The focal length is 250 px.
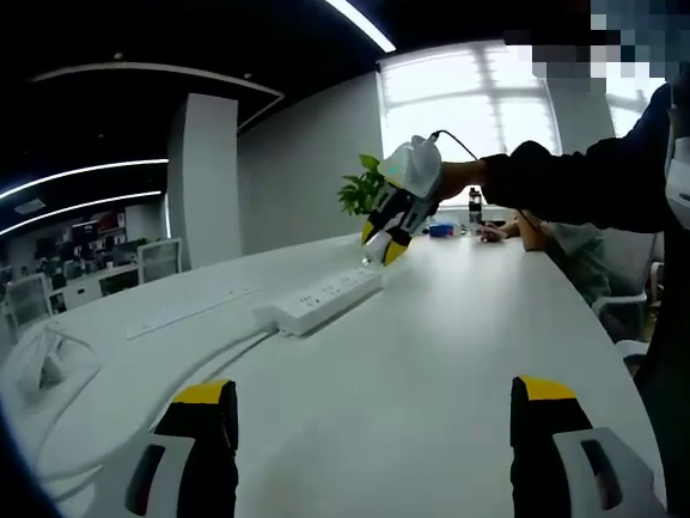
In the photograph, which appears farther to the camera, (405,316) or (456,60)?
(456,60)

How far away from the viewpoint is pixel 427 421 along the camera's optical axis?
13.7cm

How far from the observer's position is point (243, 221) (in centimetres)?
385.4

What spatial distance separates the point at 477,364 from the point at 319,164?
2.969 metres

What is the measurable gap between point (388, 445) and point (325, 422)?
47 millimetres

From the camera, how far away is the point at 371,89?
234.9 centimetres

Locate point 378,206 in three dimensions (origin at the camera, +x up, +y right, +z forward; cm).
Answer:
(8.8, 5.5, 41.6)

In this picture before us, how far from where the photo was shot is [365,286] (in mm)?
392

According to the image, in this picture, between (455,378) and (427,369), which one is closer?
(455,378)

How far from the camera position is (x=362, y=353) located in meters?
0.238

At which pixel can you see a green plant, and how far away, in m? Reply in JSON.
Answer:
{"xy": [364, 187], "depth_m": 0.970}

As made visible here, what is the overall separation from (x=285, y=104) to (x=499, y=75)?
2751mm

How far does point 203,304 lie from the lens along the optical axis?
16.91 inches

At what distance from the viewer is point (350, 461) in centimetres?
11.4

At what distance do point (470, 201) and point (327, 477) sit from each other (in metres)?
1.329

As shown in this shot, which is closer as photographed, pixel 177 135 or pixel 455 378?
pixel 455 378

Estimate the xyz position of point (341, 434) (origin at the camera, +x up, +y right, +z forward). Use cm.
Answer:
(-11.4, -0.5, 13.7)

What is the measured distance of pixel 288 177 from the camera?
316.8 centimetres
